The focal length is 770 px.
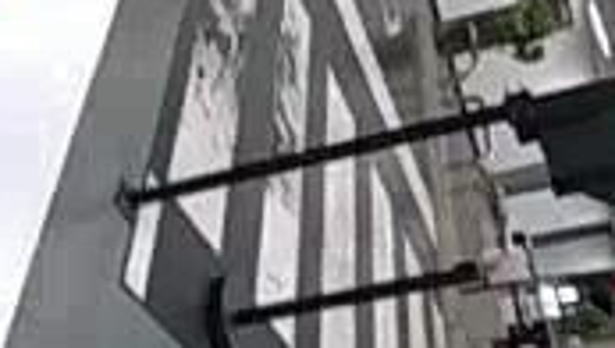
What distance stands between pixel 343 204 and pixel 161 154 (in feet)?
7.387

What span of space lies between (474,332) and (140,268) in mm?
6496

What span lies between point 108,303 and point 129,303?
10.7 cm

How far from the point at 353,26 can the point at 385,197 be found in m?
1.373

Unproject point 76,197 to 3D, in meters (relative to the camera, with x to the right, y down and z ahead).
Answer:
(-0.598, 0.060, 2.041)

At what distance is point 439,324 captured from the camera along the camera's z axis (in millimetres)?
6927

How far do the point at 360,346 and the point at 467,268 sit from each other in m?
1.921

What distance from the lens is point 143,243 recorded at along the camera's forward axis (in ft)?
7.622

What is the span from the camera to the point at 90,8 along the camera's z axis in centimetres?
77.9

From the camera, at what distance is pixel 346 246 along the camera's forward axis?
14.880 ft

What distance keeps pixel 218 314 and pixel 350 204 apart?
7.457 ft

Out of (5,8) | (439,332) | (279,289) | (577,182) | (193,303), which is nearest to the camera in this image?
(5,8)

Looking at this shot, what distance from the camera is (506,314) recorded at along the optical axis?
9.327 m

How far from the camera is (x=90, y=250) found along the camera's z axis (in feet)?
6.728

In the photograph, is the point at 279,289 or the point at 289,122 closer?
the point at 279,289

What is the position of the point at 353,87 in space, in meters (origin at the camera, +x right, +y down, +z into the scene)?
(0.340, -0.633, 5.593)

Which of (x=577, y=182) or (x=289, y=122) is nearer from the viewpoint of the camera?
(x=577, y=182)

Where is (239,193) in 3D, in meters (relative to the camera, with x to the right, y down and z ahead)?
(-0.267, 0.078, 3.117)

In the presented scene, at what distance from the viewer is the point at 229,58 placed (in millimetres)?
3304

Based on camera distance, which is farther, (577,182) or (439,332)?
(439,332)

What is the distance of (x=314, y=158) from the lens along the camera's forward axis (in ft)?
6.852

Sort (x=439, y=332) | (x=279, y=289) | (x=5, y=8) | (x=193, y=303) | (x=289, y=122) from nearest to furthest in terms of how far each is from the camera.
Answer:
(x=5, y=8), (x=193, y=303), (x=279, y=289), (x=289, y=122), (x=439, y=332)

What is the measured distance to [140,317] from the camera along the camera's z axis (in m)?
2.222
